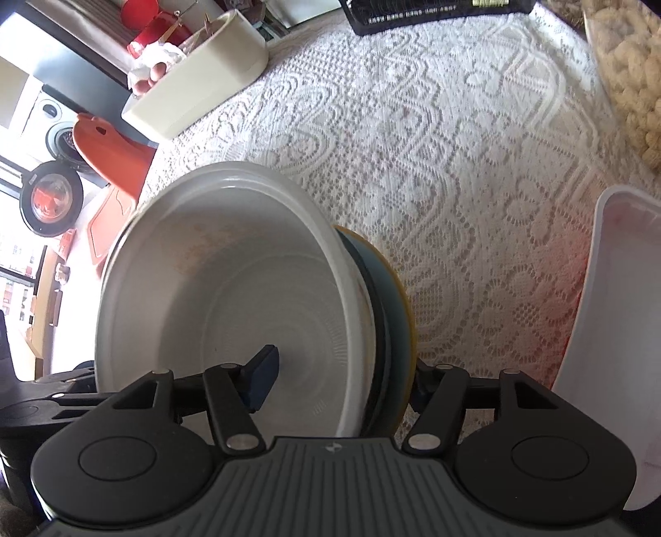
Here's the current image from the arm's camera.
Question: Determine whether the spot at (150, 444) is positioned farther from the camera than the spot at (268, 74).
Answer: no

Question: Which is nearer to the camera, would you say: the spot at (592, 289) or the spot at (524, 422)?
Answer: the spot at (524, 422)

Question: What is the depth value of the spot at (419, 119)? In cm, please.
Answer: about 23.2 cm

